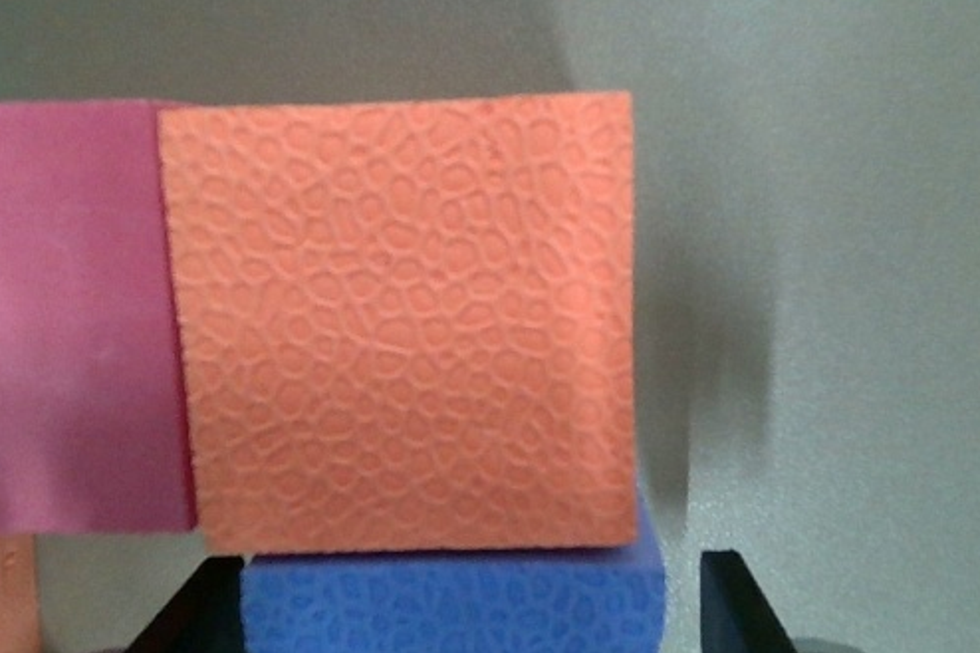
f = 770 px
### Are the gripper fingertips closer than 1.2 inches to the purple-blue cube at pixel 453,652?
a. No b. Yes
a

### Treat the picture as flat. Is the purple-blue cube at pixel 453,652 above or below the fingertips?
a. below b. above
a

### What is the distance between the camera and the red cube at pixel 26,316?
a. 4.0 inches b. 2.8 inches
a

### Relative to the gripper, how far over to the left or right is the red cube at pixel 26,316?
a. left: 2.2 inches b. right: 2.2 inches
a

